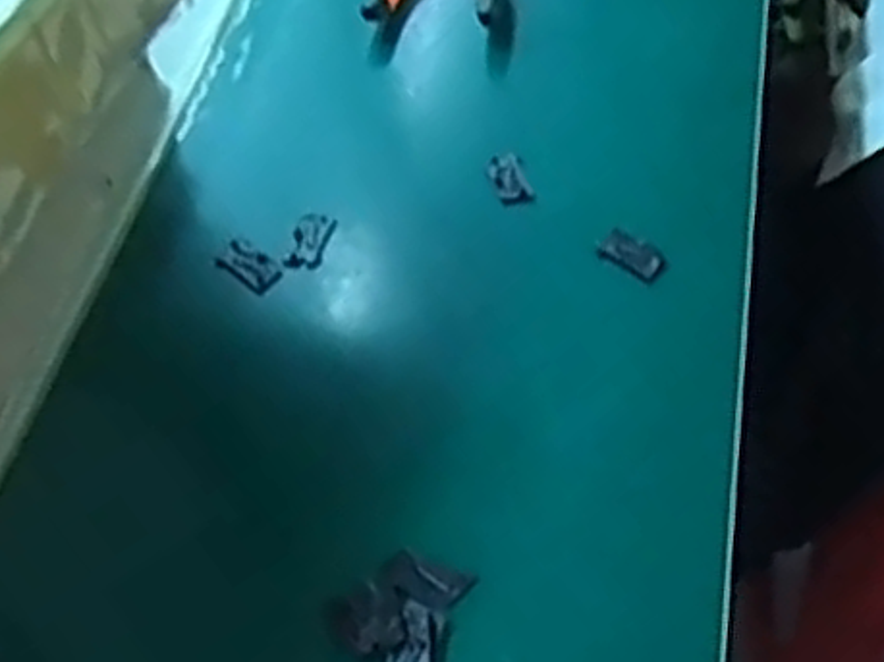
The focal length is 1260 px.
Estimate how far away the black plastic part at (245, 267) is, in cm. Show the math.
Edges: (226, 247), (276, 285)
Actual span ~ 3.0 cm
Apparent span = sqrt((276 - 226)**2 + (285 - 247)**2) = 63 px
Depth = focal length * actual span / apparent span = 1260 * 3.0 / 63 = 60.0 cm
